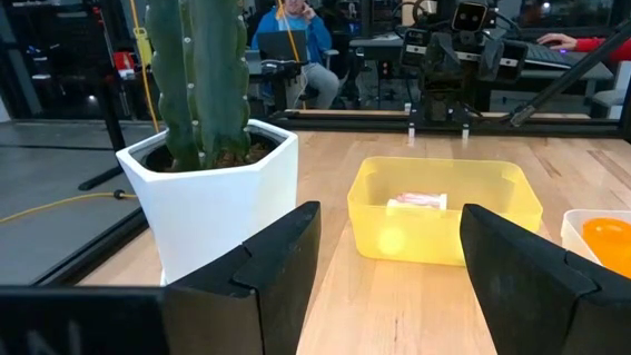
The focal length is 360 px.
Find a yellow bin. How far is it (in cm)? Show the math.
Pixel: (412, 234)
Edge pixels: (348, 208), (540, 215)
Size in the image = √((540 − 348)² + (215 − 208)²) = 192 px
Actual size ≈ 18.1 cm
Depth = focal length × actual size ÷ size in the image = 360 × 18.1 ÷ 192 = 33.9 cm
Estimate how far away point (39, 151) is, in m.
3.142
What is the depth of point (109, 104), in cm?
254.5
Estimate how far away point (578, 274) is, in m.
0.063
